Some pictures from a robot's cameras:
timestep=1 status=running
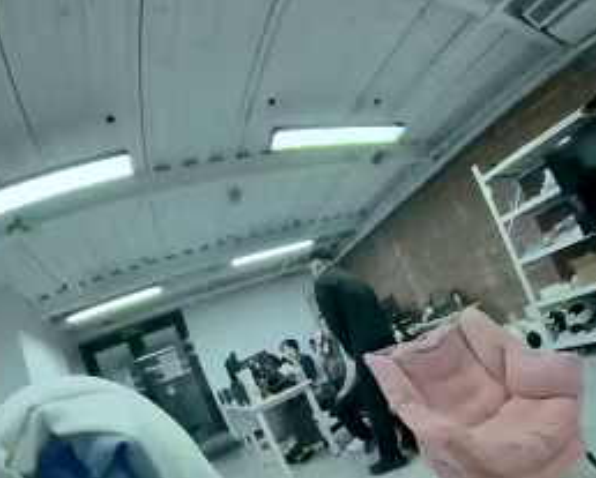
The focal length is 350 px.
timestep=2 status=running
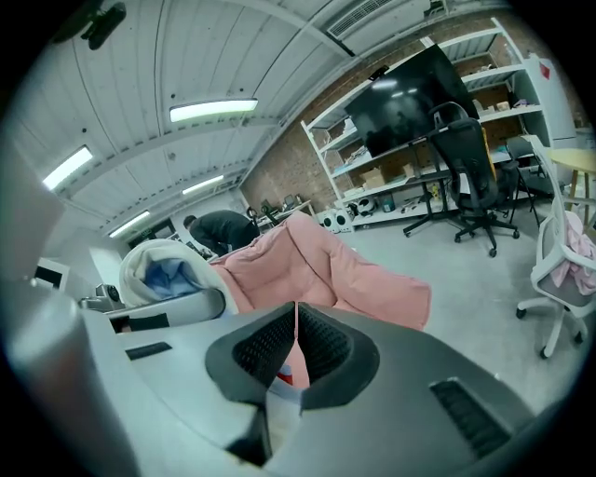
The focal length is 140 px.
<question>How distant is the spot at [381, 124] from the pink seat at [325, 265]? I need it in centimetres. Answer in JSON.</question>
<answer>{"value_cm": 163}</answer>
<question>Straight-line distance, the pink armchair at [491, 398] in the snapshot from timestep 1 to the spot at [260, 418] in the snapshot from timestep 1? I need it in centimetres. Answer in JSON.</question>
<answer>{"value_cm": 218}</answer>
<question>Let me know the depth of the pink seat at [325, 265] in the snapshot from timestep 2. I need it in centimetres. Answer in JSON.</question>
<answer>{"value_cm": 64}</answer>
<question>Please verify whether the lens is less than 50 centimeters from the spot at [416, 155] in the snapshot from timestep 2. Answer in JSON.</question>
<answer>{"value": false}</answer>
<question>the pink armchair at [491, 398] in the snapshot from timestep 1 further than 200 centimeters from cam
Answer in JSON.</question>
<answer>{"value": false}</answer>
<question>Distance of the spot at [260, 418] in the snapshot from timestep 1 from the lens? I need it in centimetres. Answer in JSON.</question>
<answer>{"value_cm": 281}</answer>
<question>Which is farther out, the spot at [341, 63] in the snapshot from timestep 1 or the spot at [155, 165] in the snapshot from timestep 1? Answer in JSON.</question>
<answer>{"value": "spot at [155, 165] in the snapshot from timestep 1"}</answer>
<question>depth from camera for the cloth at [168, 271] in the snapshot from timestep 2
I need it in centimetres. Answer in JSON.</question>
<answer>{"value_cm": 9}</answer>
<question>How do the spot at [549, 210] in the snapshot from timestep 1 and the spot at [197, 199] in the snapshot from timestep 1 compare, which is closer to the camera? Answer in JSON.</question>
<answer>{"value": "spot at [549, 210] in the snapshot from timestep 1"}</answer>
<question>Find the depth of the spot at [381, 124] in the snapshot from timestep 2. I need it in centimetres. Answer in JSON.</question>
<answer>{"value_cm": 114}</answer>
